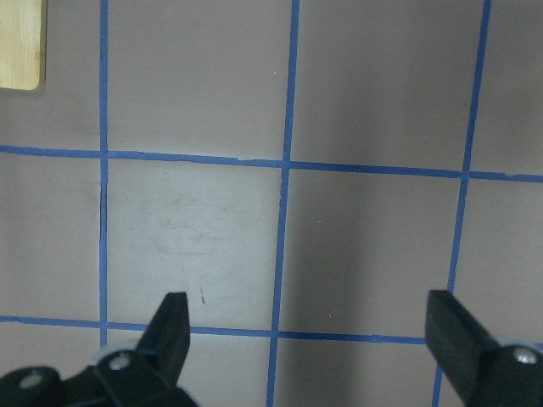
Which one is closer up, pixel (x=259, y=131) or pixel (x=471, y=326)?
(1) pixel (x=471, y=326) (2) pixel (x=259, y=131)
Answer:
(1) pixel (x=471, y=326)
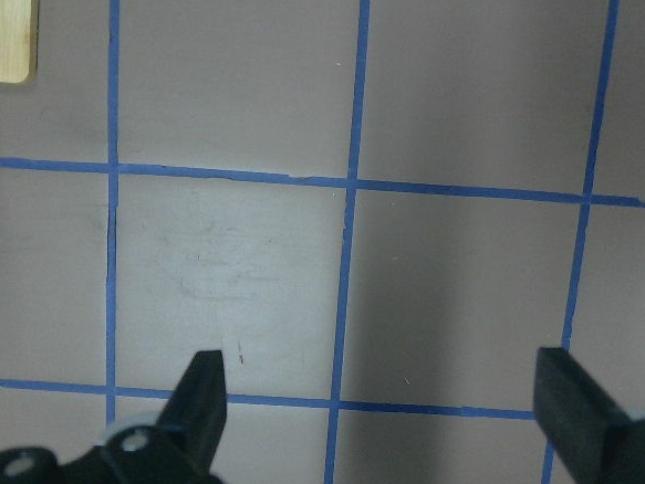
Which one is closer up, pixel (x=111, y=451) or pixel (x=18, y=54)?
(1) pixel (x=18, y=54) (2) pixel (x=111, y=451)
Answer:
(2) pixel (x=111, y=451)
